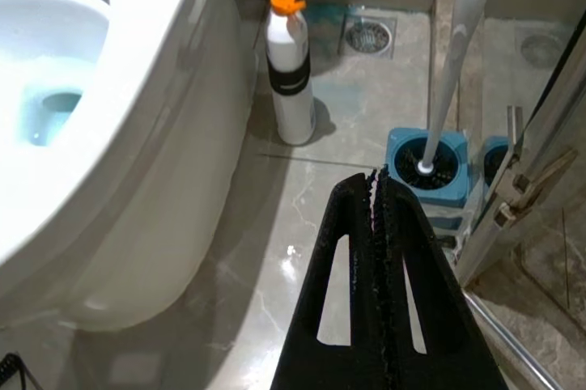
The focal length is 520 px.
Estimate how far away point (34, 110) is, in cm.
62.6
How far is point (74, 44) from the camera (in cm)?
59.0
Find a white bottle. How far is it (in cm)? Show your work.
Position in the image: (286, 23)
Opposite edges: (269, 69), (309, 65)
Apparent size = √((309 - 269)² + (69 - 65)²) = 40 px
Physical size ≈ 5.5 cm
Depth = focal length · physical size / apparent size = 520 · 5.5 / 40 = 71.5 cm
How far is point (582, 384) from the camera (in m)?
0.65
